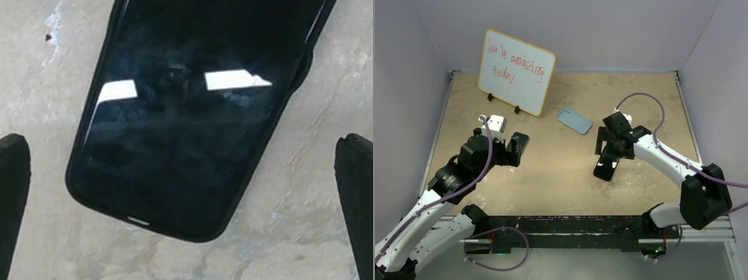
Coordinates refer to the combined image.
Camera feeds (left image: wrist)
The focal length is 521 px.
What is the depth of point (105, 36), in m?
0.211
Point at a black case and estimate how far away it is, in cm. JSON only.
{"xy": [209, 48], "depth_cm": 19.7}
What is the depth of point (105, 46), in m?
0.202
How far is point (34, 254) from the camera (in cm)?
26.1
